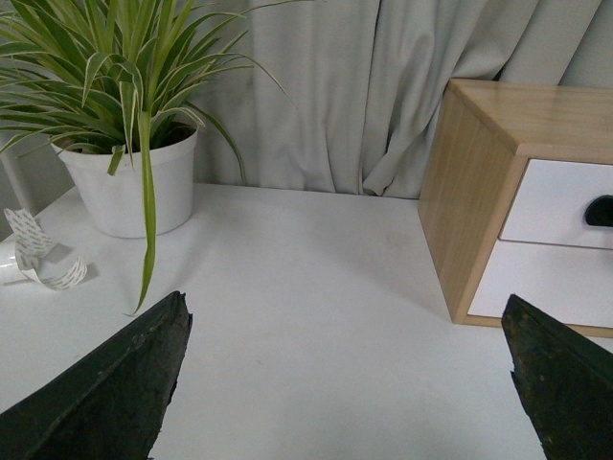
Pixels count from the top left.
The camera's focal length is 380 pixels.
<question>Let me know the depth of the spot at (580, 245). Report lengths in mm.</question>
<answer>346mm</answer>
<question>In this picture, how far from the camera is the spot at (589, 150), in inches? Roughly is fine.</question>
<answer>12in</answer>
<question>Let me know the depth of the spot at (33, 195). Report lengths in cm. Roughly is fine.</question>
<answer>63cm</answer>
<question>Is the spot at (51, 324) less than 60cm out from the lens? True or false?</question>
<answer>True</answer>
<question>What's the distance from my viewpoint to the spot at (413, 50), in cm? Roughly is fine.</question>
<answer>49cm</answer>
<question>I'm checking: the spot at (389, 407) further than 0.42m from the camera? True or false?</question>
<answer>False</answer>
